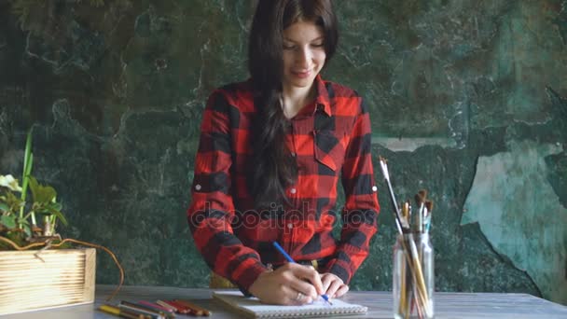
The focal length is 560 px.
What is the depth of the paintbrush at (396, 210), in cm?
105.8
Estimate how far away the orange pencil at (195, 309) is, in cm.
120.8
